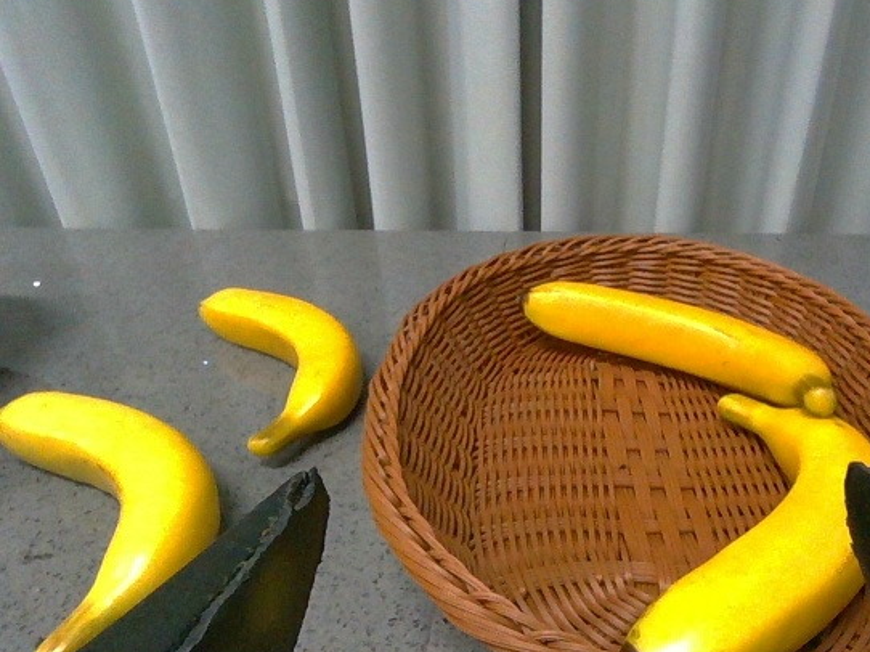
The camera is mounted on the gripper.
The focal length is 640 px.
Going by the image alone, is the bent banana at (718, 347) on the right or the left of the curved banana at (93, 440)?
right
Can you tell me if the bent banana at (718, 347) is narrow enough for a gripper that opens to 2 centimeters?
no
